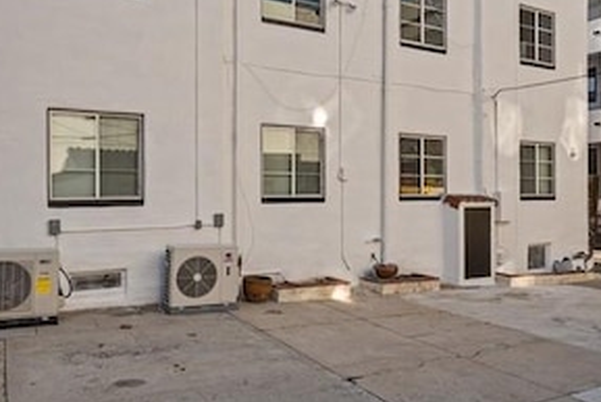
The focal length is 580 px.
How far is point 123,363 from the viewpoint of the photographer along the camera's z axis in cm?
585

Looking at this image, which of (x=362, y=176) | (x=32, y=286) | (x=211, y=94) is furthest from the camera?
(x=362, y=176)

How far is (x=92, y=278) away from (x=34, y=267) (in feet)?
3.46

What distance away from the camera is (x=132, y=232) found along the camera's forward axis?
334 inches

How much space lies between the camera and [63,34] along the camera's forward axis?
7964 millimetres

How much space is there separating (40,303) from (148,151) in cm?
254

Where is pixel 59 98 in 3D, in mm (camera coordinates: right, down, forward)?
(-3309, -1422, 7962)

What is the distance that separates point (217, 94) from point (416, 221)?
4.69 m

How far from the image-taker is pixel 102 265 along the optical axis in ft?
27.3

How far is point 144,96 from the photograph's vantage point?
8.55 metres

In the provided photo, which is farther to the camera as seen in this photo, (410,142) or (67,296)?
(410,142)

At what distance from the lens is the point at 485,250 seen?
11.5m

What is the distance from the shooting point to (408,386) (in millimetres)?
5230

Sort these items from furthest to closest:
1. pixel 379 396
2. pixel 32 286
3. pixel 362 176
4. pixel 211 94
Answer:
pixel 362 176 → pixel 211 94 → pixel 32 286 → pixel 379 396

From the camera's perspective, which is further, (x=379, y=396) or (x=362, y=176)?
(x=362, y=176)

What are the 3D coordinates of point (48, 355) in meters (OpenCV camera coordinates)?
(-2.59, 1.57, 6.11)

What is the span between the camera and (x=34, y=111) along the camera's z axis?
782cm

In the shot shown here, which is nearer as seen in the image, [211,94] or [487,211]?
[211,94]

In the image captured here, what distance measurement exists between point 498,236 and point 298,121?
16.8 feet

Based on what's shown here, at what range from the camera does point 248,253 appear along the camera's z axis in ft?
31.2

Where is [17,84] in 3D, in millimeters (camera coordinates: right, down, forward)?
(-3762, -1573, 7726)

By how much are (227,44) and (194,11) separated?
74 cm

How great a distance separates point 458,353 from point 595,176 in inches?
670
